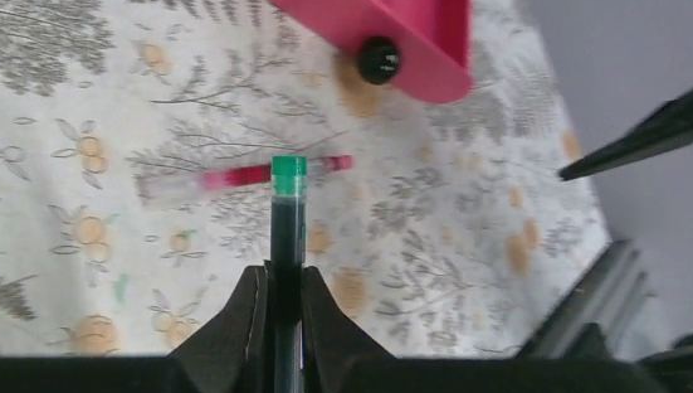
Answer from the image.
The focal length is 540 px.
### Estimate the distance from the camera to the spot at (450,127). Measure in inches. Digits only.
17.9

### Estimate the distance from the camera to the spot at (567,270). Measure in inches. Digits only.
22.0

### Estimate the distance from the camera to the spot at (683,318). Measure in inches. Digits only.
28.4

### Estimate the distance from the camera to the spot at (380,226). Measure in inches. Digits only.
14.0

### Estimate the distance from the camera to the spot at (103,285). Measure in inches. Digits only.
8.4

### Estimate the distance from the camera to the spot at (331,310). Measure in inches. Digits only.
4.2

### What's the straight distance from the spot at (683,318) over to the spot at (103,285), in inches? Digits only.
29.1

